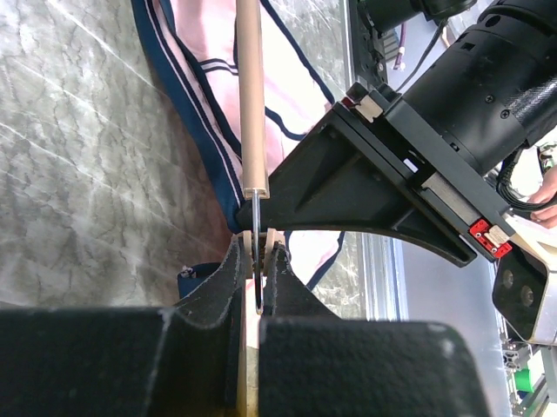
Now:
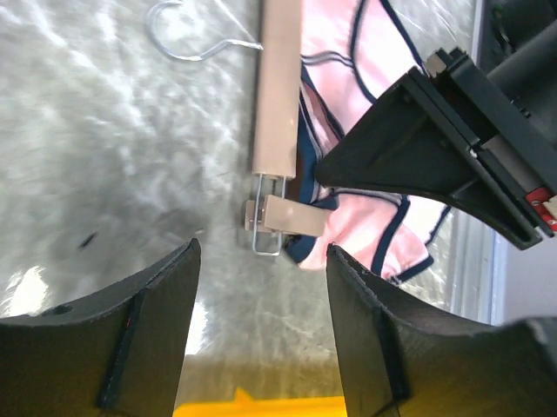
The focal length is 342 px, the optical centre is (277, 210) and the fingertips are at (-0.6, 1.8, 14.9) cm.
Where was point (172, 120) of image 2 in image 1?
[18, 177]
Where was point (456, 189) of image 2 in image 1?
[395, 222]
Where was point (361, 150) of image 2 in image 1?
[289, 190]
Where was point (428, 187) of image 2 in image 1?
[364, 219]
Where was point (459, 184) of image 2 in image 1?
[398, 216]
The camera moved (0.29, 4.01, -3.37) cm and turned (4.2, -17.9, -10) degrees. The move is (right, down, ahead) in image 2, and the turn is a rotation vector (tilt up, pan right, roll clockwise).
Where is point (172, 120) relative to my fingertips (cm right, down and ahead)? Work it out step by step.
In image 1: (18, 177)
Lens distortion: small
Corrected for the turn = (18, 177) rotated by (-4.2, 17.9, 10) degrees = (164, 176)
Shift in y = 176 - 120 = 56 px
Pixels from centre = 176 - 210 = -34 px
Depth = (focal length * move down - pixels from centre * move ahead) / shift = (342 * 4.01 - (-34) * (-3.37)) / 56 = (1371.42 - 114.58) / 56 = 1256.84 / 56 = 22.4 cm
Right of the camera = (x - centre x) * depth / focal length = (172 - 277) * 22.4 / 342 = -6.9 cm
Down from the camera = (y - centre y) * depth / focal length = (120 - 210) * 22.4 / 342 = -5.9 cm
Offset = (right, down, depth) - fingertips = (-6.9, -5.9, 22.4) - (-0.6, 1.8, 14.9) = (-6.3, -7.7, 7.5) cm
Would closing now pinch that exact spot? no
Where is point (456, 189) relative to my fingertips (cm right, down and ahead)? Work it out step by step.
In image 1: (395, 222)
Lens distortion: small
Corrected for the turn = (395, 222) rotated by (-4.2, 17.9, 10) degrees = (528, 287)
Shift in y = 287 - 189 = 98 px
Pixels from centre = 287 - 210 = 77 px
Depth = (focal length * move down - pixels from centre * move ahead) / shift = (342 * 4.01 - 77 * (-3.37)) / 98 = (1371.42 - (-259.49)) / 98 = 1630.91 / 98 = 16.6 cm
Right of the camera = (x - centre x) * depth / focal length = (456 - 277) * 16.6 / 342 = 8.7 cm
Down from the camera = (y - centre y) * depth / focal length = (189 - 210) * 16.6 / 342 = -1.0 cm
Offset = (right, down, depth) - fingertips = (8.7, -1.0, 16.6) - (-0.6, 1.8, 14.9) = (9.3, -2.8, 1.7) cm
Would closing now pinch that exact spot? no
